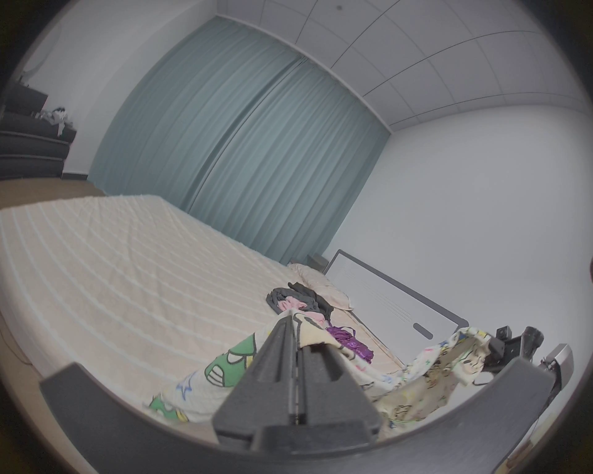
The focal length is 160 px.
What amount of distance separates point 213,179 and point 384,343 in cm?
214.6

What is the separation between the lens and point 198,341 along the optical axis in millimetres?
339

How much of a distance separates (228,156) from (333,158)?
1.274 meters

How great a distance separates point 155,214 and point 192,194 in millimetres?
744

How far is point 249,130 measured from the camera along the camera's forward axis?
5.075ft

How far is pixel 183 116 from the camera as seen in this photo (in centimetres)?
127.0

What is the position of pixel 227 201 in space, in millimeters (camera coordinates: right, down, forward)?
(-754, -388, 1662)

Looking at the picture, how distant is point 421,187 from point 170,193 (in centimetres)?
258.3

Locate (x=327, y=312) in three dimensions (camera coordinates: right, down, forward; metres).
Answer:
(0.188, 0.449, 0.891)

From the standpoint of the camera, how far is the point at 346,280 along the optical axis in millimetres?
1549

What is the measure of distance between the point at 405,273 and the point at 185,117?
2616mm

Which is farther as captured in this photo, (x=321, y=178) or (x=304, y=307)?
(x=321, y=178)

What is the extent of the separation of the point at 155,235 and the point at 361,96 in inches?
114.69

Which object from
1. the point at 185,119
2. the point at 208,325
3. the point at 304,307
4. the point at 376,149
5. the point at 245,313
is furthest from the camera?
the point at 376,149

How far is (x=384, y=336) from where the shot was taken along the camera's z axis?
0.940m

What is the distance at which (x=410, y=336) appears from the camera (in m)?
0.791

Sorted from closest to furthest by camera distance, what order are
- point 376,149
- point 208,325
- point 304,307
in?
point 208,325, point 304,307, point 376,149

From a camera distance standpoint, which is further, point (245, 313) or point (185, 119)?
point (185, 119)

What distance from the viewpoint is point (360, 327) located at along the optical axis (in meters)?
1.105

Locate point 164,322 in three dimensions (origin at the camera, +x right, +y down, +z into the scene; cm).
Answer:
(-35.3, 23.2, 32.2)

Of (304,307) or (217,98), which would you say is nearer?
(304,307)

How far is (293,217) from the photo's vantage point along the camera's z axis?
6.352 ft

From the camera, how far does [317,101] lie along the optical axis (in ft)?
5.498
